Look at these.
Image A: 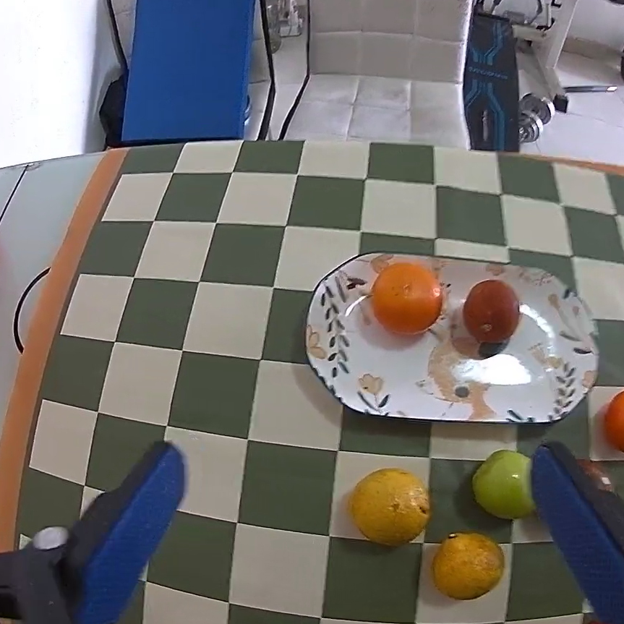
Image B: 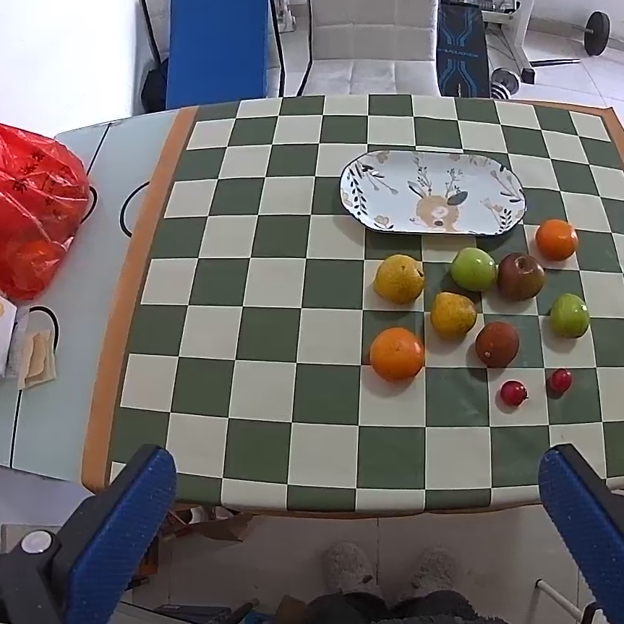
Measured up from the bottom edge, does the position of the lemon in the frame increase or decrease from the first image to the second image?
Increase.

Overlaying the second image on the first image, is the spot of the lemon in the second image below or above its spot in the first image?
Above.

